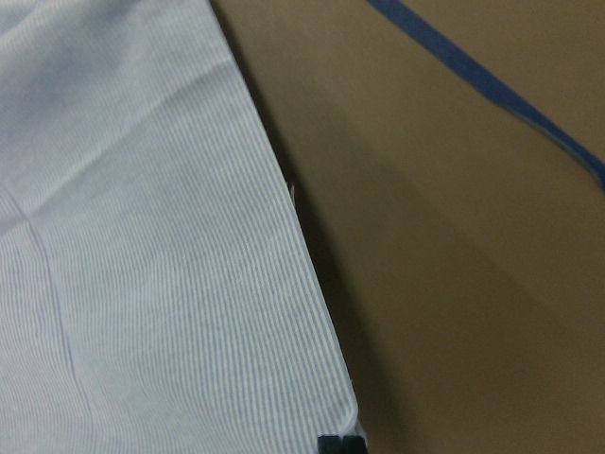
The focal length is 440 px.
**How much distance separates the camera from the point at x=378, y=137?**
21.5 cm.

**Estimate depth: the point at x=517, y=320.**
19.9 cm.

**Estimate the camera's range to the point at x=523, y=354.**
19.8 cm.

**The point at x=36, y=37 is how far from the camera?**
26.2 cm.

